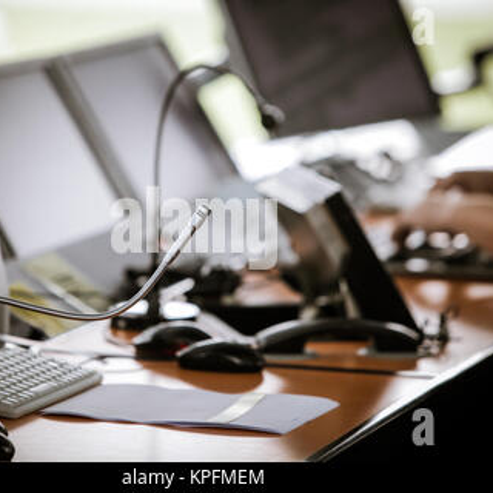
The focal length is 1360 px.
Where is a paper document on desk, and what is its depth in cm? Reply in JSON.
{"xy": [193, 407], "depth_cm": 133.2}
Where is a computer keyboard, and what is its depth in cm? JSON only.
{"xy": [8, 382], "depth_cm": 136.0}
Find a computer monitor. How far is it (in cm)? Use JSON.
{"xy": [22, 154], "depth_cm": 180.8}
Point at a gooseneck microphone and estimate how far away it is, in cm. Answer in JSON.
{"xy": [45, 310], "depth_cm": 126.2}
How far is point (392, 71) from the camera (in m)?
2.282
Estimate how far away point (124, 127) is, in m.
2.007
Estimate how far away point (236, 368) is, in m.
1.456
